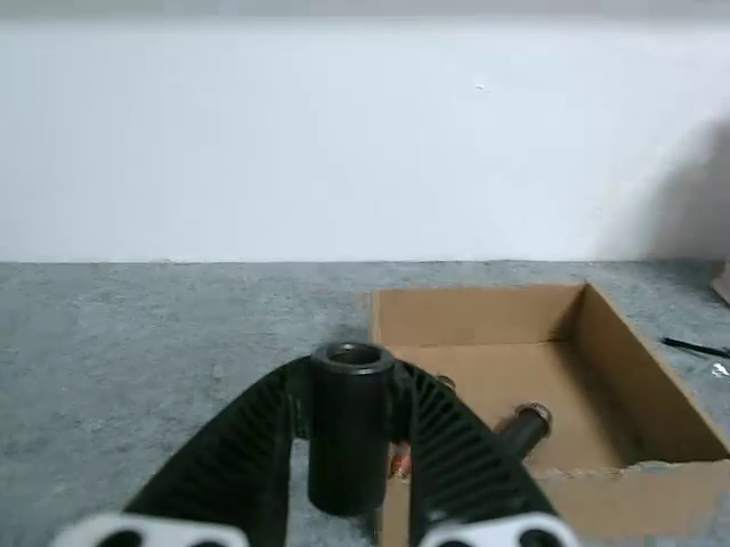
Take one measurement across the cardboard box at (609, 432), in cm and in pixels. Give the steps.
True span ≈ 17.8 cm
Opposite edges: (457, 288), (704, 521)
Apparent span = √((704 − 457)² + (521 − 288)²) = 340 px
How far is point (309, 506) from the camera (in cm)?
24.7
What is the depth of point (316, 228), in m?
0.47
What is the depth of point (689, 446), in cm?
24.2
